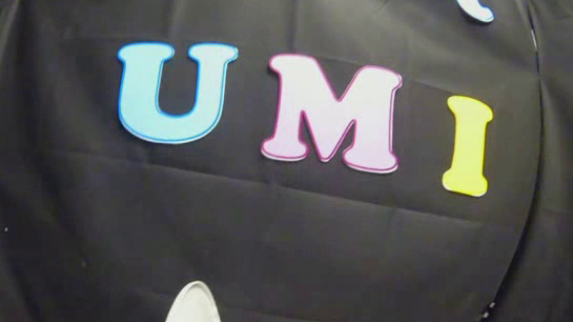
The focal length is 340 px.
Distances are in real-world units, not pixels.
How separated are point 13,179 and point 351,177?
1021 mm

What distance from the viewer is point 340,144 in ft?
2.979

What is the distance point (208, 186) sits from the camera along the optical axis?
878 millimetres

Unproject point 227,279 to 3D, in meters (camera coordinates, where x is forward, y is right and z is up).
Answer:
(0.877, -0.150, -0.375)

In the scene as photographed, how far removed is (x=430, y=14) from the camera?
3.130 ft

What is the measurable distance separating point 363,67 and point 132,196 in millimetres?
773

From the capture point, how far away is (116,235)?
852 mm

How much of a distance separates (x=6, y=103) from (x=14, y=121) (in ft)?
0.263

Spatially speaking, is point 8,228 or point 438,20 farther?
point 438,20

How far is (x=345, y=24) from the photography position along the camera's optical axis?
0.926 m

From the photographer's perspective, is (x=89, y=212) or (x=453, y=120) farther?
(x=453, y=120)

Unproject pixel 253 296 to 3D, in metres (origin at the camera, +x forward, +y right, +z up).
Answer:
(0.882, -0.074, -0.432)

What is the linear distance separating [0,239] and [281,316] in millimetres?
948

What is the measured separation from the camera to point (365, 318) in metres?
0.901

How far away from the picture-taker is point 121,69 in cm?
86.5

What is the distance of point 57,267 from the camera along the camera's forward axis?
82.7 cm

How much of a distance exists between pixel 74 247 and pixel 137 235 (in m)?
0.222

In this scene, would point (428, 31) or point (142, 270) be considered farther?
point (428, 31)

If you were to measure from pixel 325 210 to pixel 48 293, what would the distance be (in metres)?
0.928

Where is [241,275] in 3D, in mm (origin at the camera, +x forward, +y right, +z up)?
(880, -112, -358)

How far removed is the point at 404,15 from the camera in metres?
0.944
